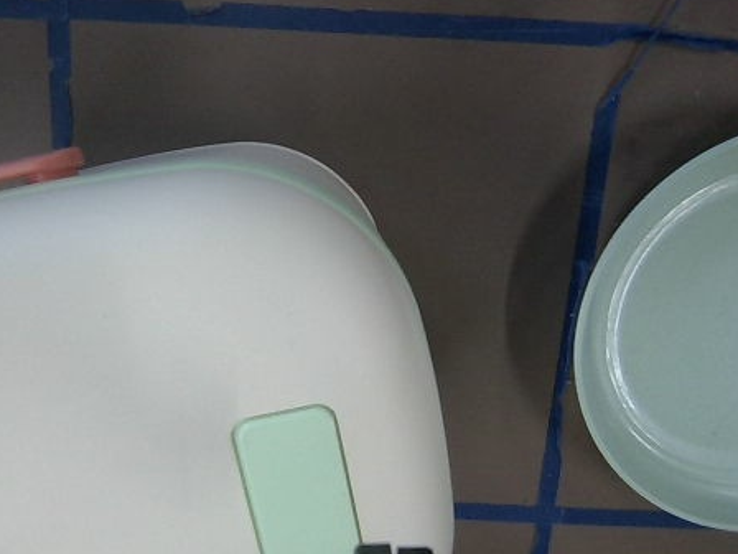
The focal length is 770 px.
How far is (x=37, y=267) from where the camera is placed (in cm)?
17.6

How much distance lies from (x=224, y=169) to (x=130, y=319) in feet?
0.14

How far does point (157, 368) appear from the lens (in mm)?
179

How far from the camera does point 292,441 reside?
0.601ft

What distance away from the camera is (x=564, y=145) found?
1.177ft

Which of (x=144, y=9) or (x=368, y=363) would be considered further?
(x=144, y=9)

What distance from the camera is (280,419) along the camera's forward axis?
0.18 metres

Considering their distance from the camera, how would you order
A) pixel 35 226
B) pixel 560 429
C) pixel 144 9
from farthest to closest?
pixel 560 429 → pixel 144 9 → pixel 35 226

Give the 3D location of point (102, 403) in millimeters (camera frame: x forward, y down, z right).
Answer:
(180, 30, -64)

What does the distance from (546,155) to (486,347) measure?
0.10 m

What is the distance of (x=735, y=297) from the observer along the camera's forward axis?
0.37 m

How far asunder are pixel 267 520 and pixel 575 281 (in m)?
0.23

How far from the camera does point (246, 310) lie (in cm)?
17.9

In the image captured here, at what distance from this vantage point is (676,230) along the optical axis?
357mm

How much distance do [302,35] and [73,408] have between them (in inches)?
8.53

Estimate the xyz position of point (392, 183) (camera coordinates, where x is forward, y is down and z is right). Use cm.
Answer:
(35.9, -4.3, 1.1)

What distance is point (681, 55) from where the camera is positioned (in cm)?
35.2

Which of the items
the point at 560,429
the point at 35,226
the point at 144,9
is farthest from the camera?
the point at 560,429

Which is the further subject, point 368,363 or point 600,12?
point 600,12

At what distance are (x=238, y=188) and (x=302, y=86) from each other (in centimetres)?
17.4

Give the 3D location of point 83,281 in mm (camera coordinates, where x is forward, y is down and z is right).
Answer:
(176, 1, -67)

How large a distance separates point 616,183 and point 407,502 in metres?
0.23
